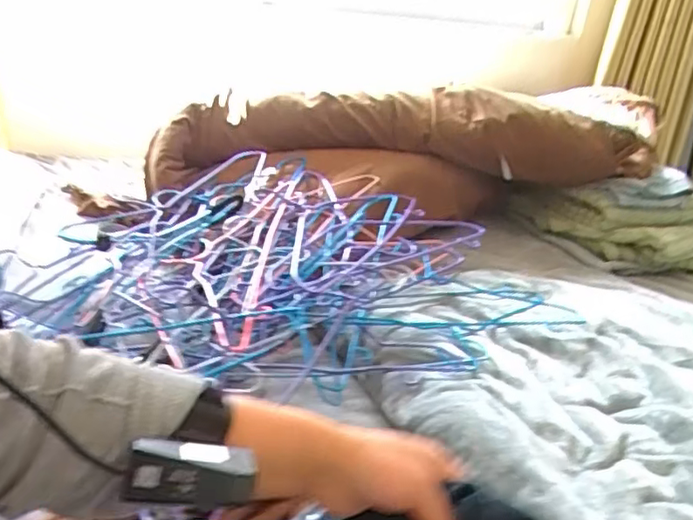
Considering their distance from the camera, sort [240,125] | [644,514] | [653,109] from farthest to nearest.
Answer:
[653,109] > [240,125] > [644,514]

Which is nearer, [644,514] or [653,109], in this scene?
[644,514]

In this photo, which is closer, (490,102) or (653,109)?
(490,102)

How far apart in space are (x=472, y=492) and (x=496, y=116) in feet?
3.007

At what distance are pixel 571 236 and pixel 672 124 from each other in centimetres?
134.1

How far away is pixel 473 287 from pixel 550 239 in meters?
0.312

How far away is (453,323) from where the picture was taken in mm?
904

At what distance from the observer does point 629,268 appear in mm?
1144

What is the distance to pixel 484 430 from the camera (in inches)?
26.98

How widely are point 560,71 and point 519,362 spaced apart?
71.08 inches

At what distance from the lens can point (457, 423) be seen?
69.5cm

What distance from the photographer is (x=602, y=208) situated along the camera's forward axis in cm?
116.0

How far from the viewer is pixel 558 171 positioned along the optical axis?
1.205 metres

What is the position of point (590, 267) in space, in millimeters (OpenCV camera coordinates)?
(443, 13, 1131)

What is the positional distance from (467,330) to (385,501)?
0.506 metres

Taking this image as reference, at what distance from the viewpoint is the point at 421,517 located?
1.342 feet

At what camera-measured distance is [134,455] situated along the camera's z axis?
1.108ft

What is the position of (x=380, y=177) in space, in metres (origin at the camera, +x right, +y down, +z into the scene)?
(0.061, -0.151, 1.131)

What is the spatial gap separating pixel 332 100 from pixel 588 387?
674 millimetres

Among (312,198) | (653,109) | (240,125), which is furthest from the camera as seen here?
(653,109)

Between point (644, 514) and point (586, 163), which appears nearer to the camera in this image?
point (644, 514)

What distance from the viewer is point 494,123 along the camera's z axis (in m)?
1.157

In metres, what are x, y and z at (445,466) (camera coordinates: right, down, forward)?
(0.069, 0.143, 0.432)
